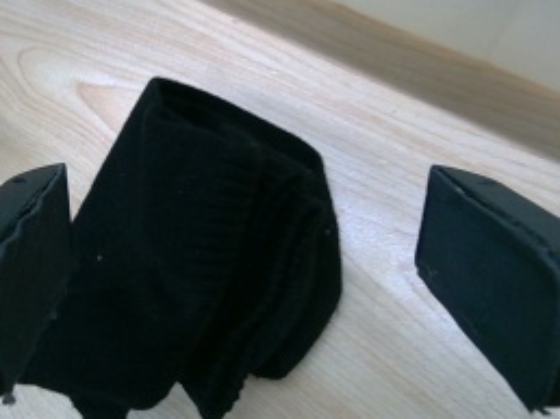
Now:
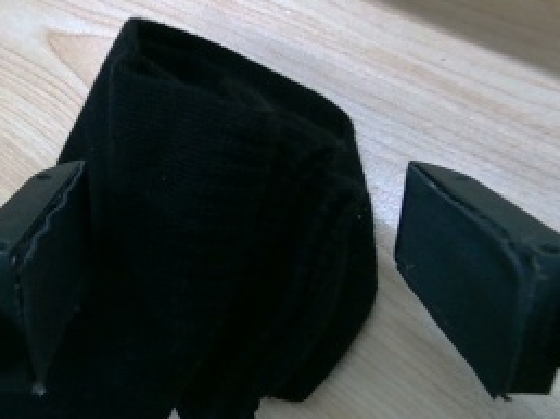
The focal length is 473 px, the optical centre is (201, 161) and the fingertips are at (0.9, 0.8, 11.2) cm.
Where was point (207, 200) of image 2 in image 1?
[209, 212]
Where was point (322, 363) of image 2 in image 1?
[296, 348]
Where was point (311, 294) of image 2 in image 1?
[288, 289]
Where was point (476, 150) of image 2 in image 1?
[420, 182]
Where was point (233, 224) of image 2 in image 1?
[228, 231]
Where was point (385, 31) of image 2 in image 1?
[350, 88]
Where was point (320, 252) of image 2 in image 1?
[294, 254]
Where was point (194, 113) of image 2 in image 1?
[200, 148]
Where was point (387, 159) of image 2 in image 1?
[351, 188]
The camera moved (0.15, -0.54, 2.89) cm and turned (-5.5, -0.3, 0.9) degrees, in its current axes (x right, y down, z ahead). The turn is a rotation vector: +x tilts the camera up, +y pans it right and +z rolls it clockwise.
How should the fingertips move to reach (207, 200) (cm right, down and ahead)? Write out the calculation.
Same point in image 1: (209, 212)
Lens distortion: small
Without the rotation = (209, 212) rotated by (5.5, 0.3, -0.9) degrees = (212, 166)
Disparity in y = 166 − 200 = -34 px
Pixels from centre = 166 − 161 = 5 px
Depth = (focal length × move down − pixels from centre × move ahead) ÷ disparity = (473 × (-0.54) − 5 × 2.89) ÷ (-34) = (-255.42 − 14.45) ÷ (-34) = -269.87 ÷ (-34) = 7.9 cm
Right of the camera = (x − centre x) × depth ÷ focal length = (207 − 201) × 7.9 ÷ 473 = 0.1 cm
Down from the camera = (y − centre y) × depth ÷ focal length = (200 − 161) × 7.9 ÷ 473 = 0.7 cm
From the fingertips = (right, down, depth) − fingertips = (0.1, 0.7, 7.9) − (0.9, 0.8, 11.2) = (-0.8, -0.1, -3.3) cm
Between the fingers? maybe
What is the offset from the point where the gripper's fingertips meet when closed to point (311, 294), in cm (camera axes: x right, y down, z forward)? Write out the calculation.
Same point in image 1: (288, 289)
Lens distortion: small
Without the rotation = (288, 289) rotated by (5.5, 0.3, -0.9) degrees = (290, 240)
Disparity in y = 240 − 294 = -54 px
Pixels from centre = 240 − 161 = 79 px
Depth = (focal length × move down − pixels from centre × move ahead) ÷ disparity = (473 × (-0.54) − 79 × 2.89) ÷ (-54) = (-255.42 − 228.31) ÷ (-54) = -483.73 ÷ (-54) = 9.0 cm
Right of the camera = (x − centre x) × depth ÷ focal length = (311 − 201) × 9.0 ÷ 473 = 2.1 cm
Down from the camera = (y − centre y) × depth ÷ focal length = (294 − 161) × 9.0 ÷ 473 = 2.5 cm
From the fingertips = (right, down, depth) − fingertips = (2.1, 2.5, 9.0) − (0.9, 0.8, 11.2) = (1.2, 1.7, -2.2) cm
Between the fingers? maybe
